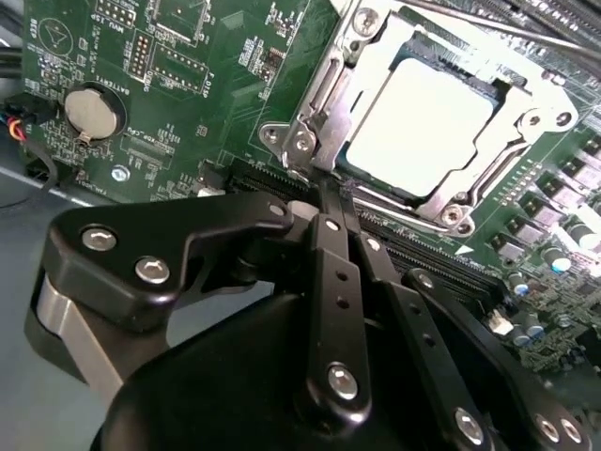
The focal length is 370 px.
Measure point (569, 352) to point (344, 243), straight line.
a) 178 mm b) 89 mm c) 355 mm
a)
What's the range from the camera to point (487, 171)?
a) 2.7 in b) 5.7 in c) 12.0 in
b)
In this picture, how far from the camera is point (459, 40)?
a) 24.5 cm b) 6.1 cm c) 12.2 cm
c)
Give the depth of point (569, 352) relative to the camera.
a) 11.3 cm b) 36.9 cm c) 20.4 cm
c)
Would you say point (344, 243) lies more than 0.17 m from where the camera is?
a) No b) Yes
a)
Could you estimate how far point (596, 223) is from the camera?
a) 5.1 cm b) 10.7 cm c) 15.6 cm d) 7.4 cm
c)
